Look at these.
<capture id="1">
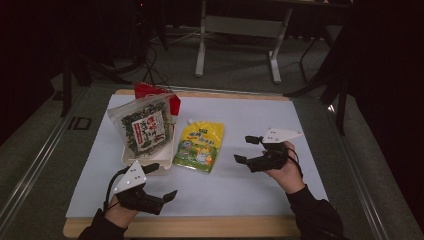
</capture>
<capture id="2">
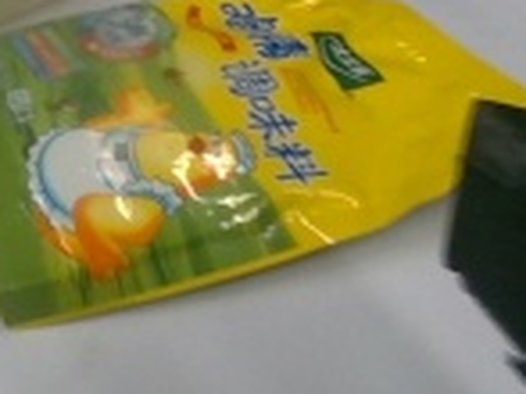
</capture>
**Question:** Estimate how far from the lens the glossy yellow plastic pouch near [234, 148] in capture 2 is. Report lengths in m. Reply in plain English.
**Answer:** From where the picture was taken, the glossy yellow plastic pouch near [234, 148] in capture 2 is about 0.277m away.

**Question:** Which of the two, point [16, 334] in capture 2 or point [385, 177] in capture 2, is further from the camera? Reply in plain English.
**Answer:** Ranking point [16, 334] in capture 2 and point [385, 177] in capture 2 by depth, the farther comes out as point [385, 177] in capture 2.

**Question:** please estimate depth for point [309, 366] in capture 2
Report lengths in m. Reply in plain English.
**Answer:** Point [309, 366] in capture 2 appears at a camera distance of 0.252m.

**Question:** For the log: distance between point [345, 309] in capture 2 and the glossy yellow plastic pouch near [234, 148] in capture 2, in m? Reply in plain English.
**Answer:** The real-world distance between point [345, 309] in capture 2 and the glossy yellow plastic pouch near [234, 148] in capture 2 is approximately 0.064m.

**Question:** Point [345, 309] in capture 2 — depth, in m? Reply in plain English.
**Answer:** The depth at point [345, 309] in capture 2 is 0.266m.

